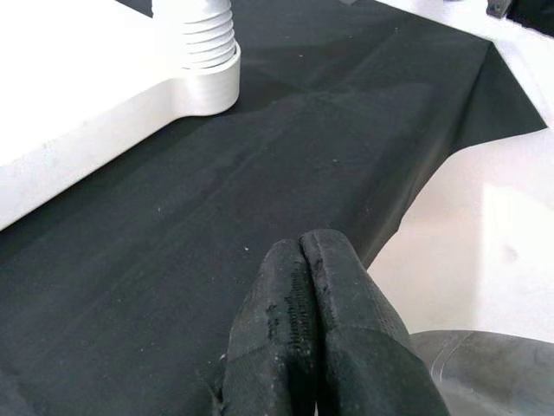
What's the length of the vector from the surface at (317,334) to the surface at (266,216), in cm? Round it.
approx. 17 centimetres
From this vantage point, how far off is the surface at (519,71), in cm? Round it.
approx. 43 centimetres
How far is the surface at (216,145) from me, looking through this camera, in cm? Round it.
approx. 27 centimetres
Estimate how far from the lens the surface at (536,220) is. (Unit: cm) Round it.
approx. 48 centimetres
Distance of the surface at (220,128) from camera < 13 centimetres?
no
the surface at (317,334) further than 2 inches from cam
yes
